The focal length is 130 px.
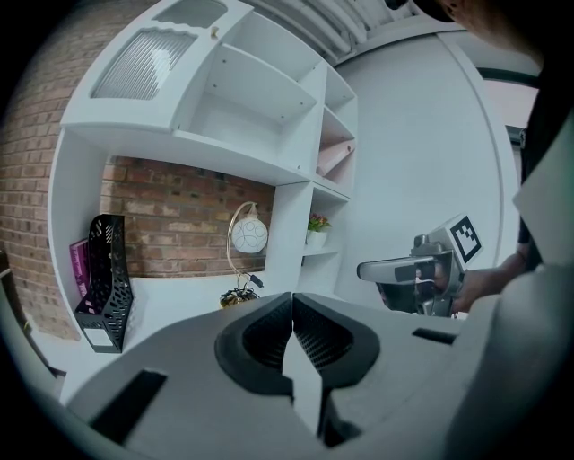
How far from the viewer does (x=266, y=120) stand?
1.713ft

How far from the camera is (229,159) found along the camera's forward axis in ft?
1.09

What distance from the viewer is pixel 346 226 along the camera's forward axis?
61.0cm

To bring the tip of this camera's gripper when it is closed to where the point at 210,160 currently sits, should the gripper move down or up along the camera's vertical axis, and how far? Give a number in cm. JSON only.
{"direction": "up", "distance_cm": 25.8}

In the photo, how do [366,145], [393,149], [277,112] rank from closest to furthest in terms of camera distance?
1. [277,112]
2. [393,149]
3. [366,145]

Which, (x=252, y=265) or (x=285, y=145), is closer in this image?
(x=285, y=145)

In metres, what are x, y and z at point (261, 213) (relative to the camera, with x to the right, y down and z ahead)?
(-0.138, -0.081, 0.685)

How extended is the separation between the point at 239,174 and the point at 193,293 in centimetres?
50.0

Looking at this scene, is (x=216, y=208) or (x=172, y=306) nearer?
(x=172, y=306)

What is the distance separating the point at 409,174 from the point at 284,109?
0.65 meters

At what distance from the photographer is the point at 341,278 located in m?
0.73

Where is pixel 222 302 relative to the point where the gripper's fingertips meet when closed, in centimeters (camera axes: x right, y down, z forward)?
(-25.0, 21.8, 32.9)

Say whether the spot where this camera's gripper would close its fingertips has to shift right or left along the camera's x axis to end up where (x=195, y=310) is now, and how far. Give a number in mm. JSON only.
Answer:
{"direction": "left", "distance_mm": 331}

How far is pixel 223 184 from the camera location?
54.5 cm

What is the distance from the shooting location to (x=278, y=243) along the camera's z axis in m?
0.57

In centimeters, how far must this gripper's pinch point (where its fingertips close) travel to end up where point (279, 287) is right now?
48.0

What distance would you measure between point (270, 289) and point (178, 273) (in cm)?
42.0

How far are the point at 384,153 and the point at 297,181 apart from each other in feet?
1.80

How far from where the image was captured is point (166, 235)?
0.43m

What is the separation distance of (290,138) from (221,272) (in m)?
0.69

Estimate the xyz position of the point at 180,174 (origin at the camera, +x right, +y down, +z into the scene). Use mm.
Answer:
(-422, -213, 430)

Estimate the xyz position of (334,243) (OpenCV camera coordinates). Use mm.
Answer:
(231, 69, 649)

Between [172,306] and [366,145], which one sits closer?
[172,306]

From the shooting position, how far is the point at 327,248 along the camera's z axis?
0.59 metres

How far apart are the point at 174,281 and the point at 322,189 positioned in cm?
66.5

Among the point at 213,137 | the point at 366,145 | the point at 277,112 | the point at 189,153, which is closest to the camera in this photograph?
the point at 189,153

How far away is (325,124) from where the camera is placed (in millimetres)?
513
